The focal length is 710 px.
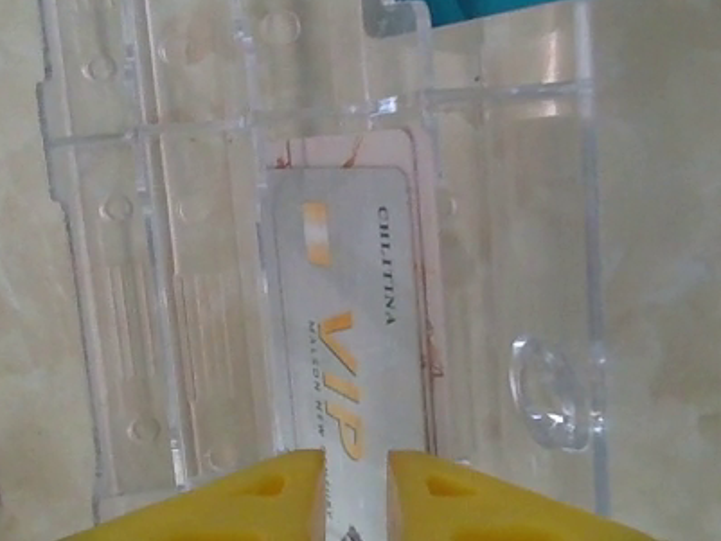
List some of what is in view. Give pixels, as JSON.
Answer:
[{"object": "pale card", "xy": [351, 322]}]

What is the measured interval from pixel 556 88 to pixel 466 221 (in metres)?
0.044

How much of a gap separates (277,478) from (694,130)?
0.545 feet

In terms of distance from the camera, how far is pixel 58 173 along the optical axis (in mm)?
184

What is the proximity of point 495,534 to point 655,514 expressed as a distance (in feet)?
0.554

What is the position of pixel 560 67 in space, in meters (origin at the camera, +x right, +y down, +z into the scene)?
(0.055, -0.056, 0.190)

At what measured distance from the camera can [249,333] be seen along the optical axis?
7.71 inches

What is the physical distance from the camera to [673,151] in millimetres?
197

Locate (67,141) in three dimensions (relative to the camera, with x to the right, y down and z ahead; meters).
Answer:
(-0.077, -0.034, 0.183)

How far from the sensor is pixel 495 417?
8.14 inches

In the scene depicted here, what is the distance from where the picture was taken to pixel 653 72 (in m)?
0.193

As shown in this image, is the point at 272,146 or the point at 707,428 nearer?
the point at 272,146

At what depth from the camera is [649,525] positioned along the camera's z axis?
0.217 m

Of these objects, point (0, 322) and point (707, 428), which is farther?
point (707, 428)

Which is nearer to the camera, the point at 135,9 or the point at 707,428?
the point at 135,9

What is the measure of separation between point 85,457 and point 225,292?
0.200 feet

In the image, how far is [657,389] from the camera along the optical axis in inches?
8.25

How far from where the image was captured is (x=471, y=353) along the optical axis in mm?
203
